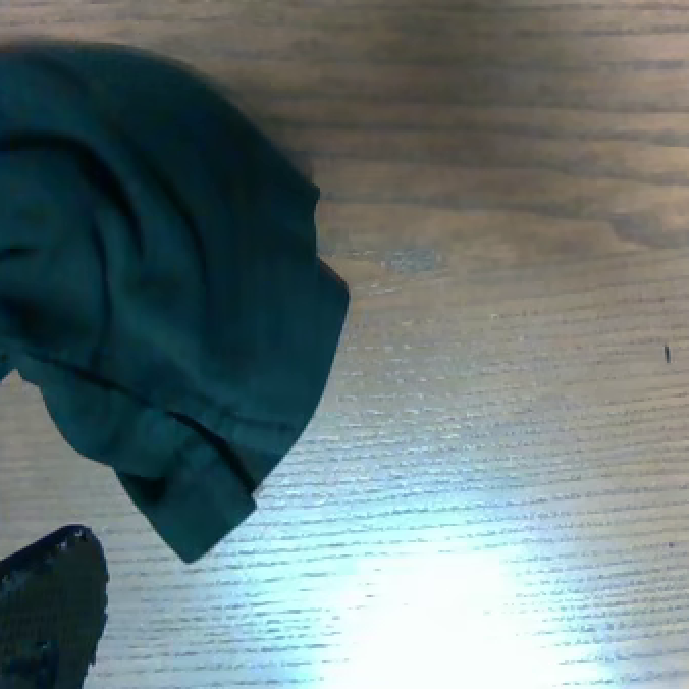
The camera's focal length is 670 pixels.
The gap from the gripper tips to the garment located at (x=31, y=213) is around 15.1 centimetres.
